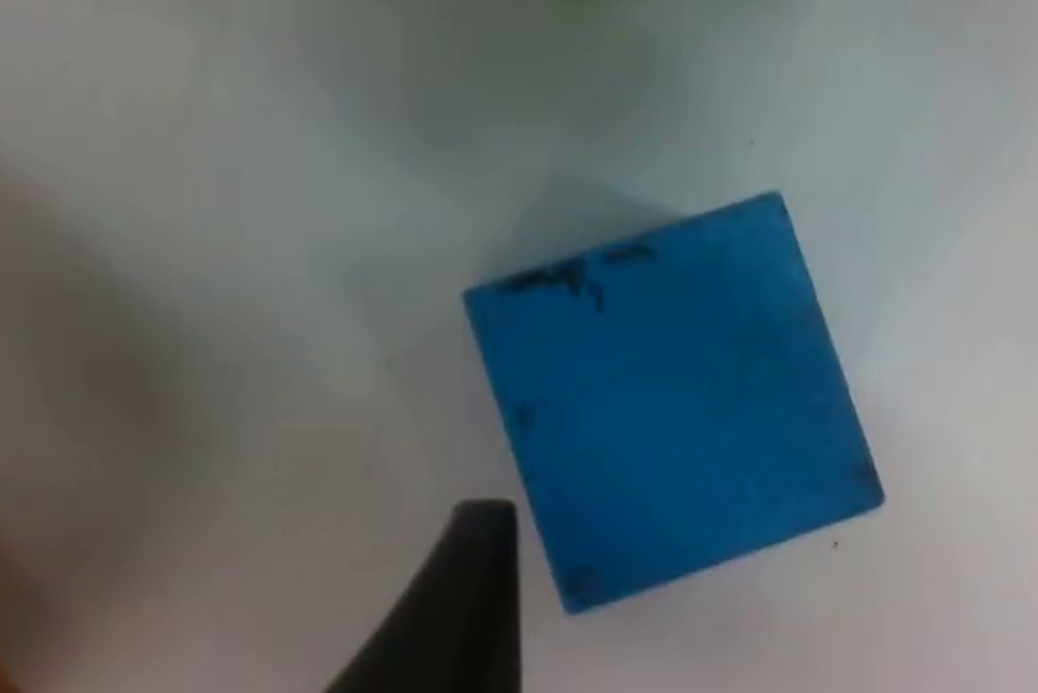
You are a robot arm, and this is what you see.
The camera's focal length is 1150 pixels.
* **true width of the blue cube @ x=682, y=420:** 48 millimetres.
* **the blue cube @ x=682, y=420 distance to camera:** 165 millimetres.
